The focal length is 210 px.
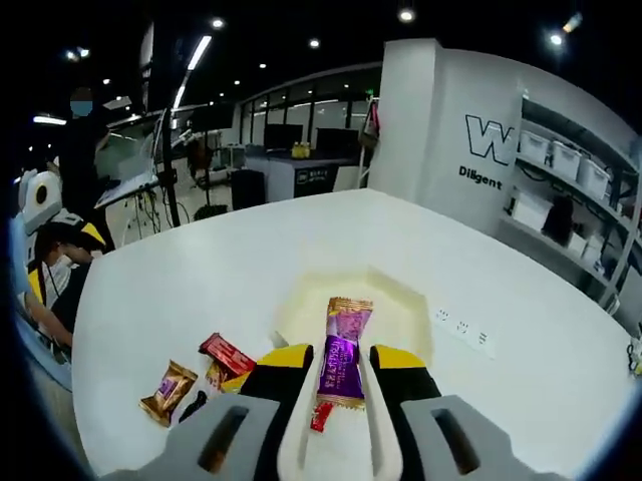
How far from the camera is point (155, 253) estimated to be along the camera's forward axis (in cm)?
37.8

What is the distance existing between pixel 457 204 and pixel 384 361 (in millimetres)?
2589

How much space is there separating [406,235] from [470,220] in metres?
2.067

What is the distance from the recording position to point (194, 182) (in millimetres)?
3477

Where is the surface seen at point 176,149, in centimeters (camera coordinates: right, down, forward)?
(-306.9, -198.9, 296.8)

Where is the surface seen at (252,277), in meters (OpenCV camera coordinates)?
(-0.144, 0.047, 0.360)

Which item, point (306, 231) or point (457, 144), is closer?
point (306, 231)

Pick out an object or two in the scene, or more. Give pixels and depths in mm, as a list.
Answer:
- purple candy packet (343, 341): 118 mm
- cream hexagonal tray (403, 304): 321 mm

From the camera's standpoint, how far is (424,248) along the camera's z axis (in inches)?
20.83

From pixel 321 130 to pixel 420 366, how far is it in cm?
395.9

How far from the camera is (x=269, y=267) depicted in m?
0.392

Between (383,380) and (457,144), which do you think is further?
(457,144)

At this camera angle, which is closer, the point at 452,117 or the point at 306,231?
the point at 306,231

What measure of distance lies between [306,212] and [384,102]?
232.7 centimetres

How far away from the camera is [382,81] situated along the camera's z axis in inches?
78.02

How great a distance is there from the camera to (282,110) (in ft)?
13.936

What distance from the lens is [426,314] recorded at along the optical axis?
0.907 ft

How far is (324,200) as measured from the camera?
79.1 centimetres
